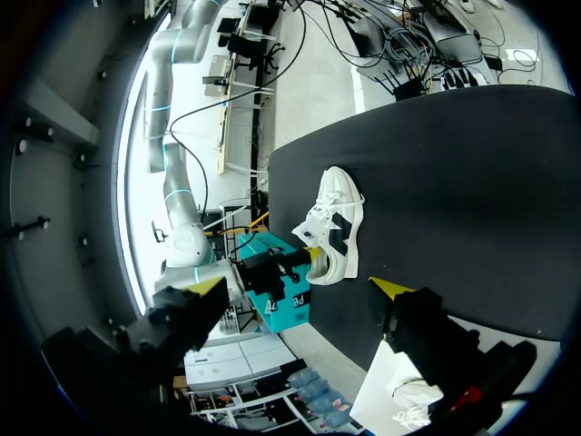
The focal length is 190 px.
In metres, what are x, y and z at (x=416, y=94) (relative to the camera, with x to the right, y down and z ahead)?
(0.662, -0.648, 0.736)

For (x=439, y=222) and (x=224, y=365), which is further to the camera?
(x=224, y=365)

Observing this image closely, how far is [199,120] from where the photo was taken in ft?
9.02

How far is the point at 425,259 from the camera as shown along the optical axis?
288mm

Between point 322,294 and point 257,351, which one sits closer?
point 322,294

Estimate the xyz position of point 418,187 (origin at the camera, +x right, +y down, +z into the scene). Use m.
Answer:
(0.228, -0.048, 0.296)

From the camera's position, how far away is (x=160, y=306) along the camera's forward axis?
0.189ft

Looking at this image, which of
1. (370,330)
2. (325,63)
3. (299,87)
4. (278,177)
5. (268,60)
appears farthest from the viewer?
(268,60)

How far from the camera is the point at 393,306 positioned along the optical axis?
6.9 centimetres

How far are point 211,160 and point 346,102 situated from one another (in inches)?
95.91

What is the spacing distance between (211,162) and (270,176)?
252.8 cm

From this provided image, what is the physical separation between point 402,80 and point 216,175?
300.0 cm

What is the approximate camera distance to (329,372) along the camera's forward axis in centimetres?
174.9

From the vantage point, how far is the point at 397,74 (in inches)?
31.38

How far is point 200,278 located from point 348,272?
1.106ft

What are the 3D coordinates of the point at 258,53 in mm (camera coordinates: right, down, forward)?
(-587, -2576, 2225)

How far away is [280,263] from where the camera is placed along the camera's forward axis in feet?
1.24

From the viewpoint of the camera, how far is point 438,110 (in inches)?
9.02

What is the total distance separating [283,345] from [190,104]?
4590mm

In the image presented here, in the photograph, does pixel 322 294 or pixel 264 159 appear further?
pixel 264 159

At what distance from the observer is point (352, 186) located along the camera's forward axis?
1.391 ft

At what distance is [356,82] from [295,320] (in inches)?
66.44

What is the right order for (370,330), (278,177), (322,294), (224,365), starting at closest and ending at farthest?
(370,330) < (322,294) < (278,177) < (224,365)
